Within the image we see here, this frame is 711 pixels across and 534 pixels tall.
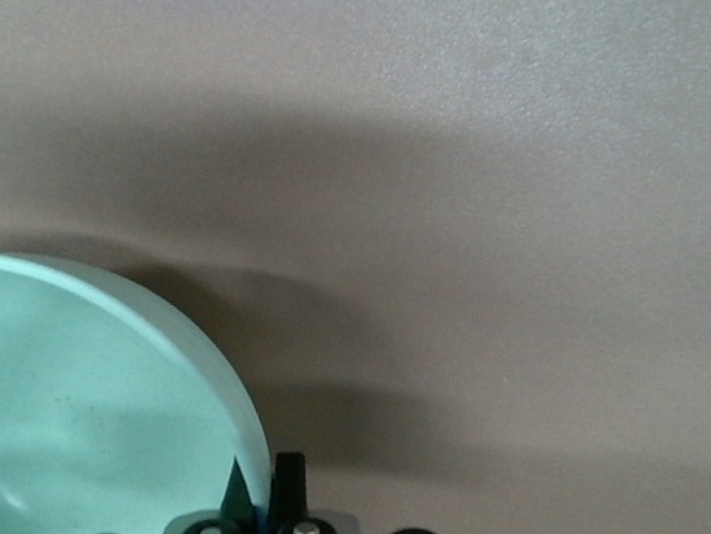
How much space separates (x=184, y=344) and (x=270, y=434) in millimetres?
61

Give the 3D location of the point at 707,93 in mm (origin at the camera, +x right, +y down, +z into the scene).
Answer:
(89, -44, 156)

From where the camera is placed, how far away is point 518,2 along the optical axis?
0.501 feet

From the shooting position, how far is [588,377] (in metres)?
0.177

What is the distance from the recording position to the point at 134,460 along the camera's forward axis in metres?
0.186

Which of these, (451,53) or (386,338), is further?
(386,338)

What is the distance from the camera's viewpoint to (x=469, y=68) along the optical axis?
0.515 ft

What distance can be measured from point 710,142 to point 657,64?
0.081ft

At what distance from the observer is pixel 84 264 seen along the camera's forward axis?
0.519ft

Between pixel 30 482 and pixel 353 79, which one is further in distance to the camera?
pixel 30 482

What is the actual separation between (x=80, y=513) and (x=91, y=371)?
0.164 feet

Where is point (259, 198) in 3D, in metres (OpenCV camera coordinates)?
(-0.027, -0.019, 0.167)

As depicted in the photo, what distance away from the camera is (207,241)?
0.562 ft

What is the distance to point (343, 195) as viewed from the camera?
0.546 ft

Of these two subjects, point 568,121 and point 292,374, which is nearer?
point 568,121

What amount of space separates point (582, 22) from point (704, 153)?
47 millimetres

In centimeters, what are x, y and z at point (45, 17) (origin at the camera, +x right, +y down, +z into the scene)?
(-8.5, -6.9, 15.7)

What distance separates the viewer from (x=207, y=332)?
7.01 inches

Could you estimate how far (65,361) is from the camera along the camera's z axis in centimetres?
17.5

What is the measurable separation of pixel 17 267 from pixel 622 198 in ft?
0.493

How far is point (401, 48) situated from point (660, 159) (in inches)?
2.90
